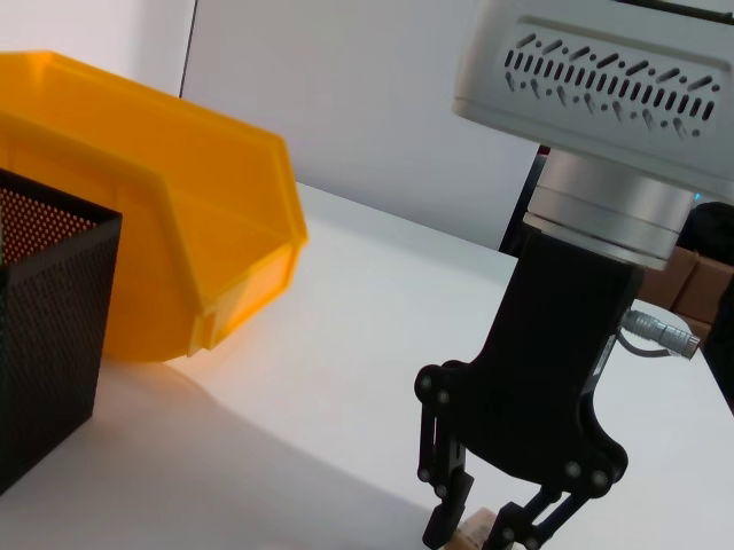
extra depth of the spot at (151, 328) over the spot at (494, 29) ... 142mm
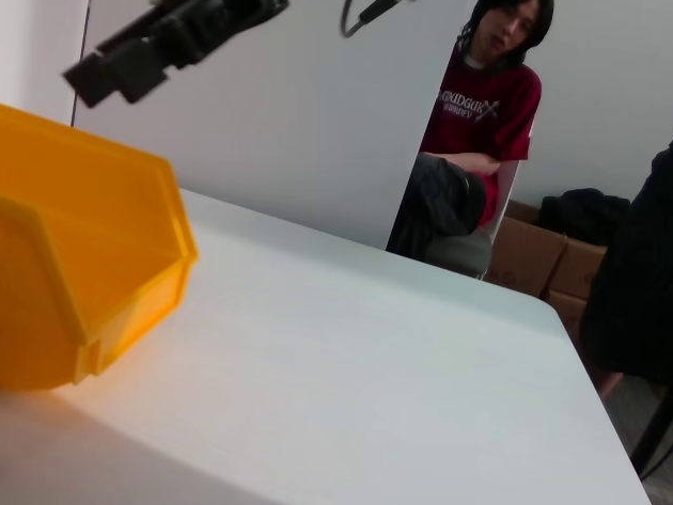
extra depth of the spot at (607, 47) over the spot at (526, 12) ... 536mm
